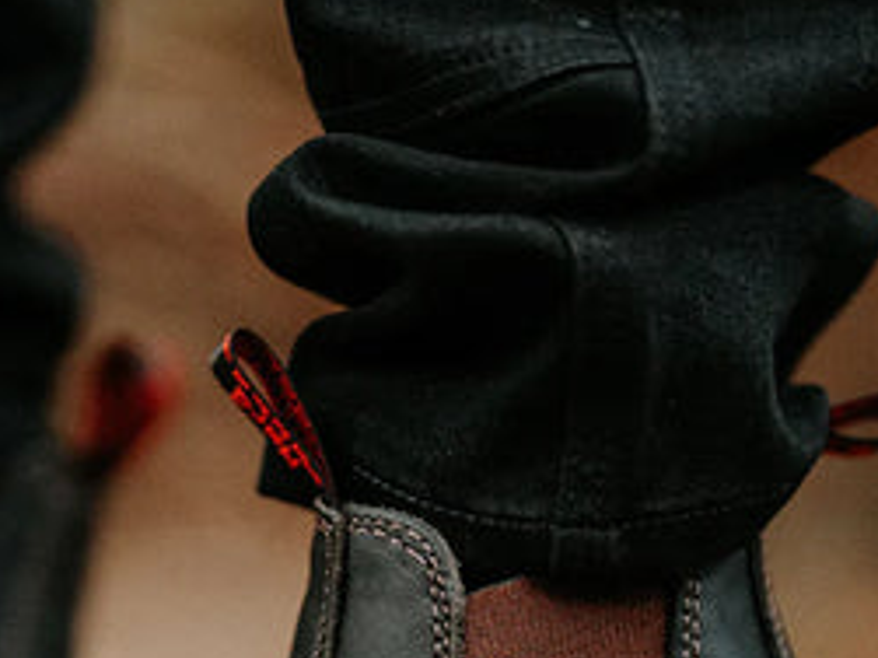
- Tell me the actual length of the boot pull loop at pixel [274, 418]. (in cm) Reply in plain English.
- 4.0 cm, roughly.
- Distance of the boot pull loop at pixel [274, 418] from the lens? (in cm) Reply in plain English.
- It's roughly 60.9 cm from the lens.
